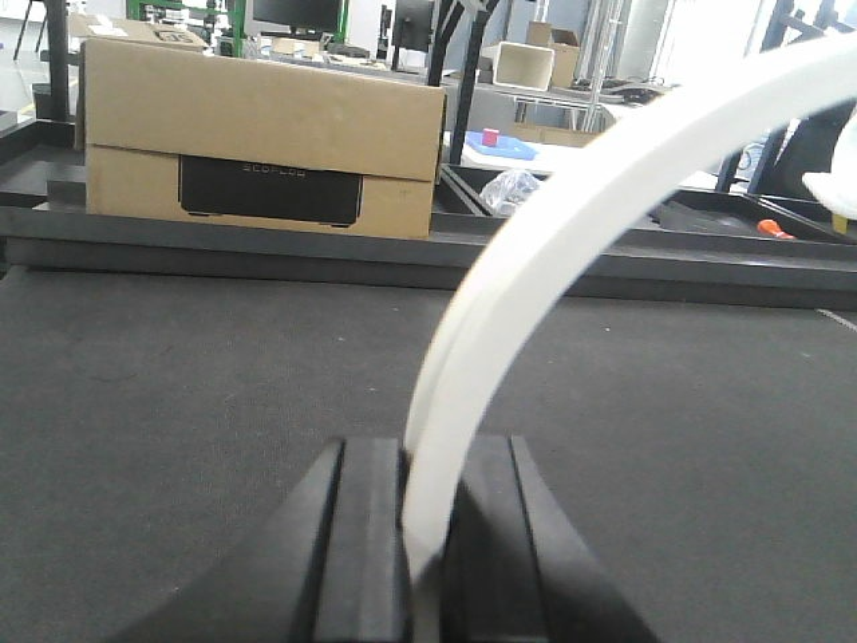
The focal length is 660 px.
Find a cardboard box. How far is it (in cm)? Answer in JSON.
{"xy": [296, 148], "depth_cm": 88.3}
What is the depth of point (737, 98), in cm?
8.0
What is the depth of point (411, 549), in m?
0.089
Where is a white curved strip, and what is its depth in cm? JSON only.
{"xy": [584, 206], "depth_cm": 8.3}
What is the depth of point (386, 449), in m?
0.101
